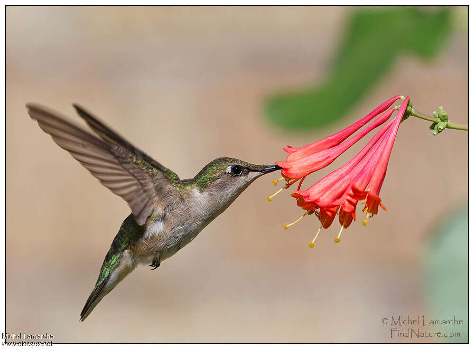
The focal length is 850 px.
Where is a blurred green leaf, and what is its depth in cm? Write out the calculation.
Pixel: (361, 63)
Edges: (275, 123), (446, 8)
Size in pixels = √((446 - 275)² + (123 - 8)²) = 206 px
Real size ≈ 8.5 cm
Distance = focal length × real size / size in pixels = 850 × 8.5 / 206 = 35.1 cm
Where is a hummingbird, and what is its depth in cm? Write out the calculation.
Pixel: (145, 194)
Edges: (26, 105), (206, 225)
Size in pixels = √((206 - 26)² + (225 - 105)²) = 216 px
Real size ≈ 7.7 cm
Distance = focal length × real size / size in pixels = 850 × 7.7 / 216 = 30.3 cm
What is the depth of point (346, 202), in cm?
24.5
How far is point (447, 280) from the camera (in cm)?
36.1
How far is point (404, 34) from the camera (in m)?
0.349
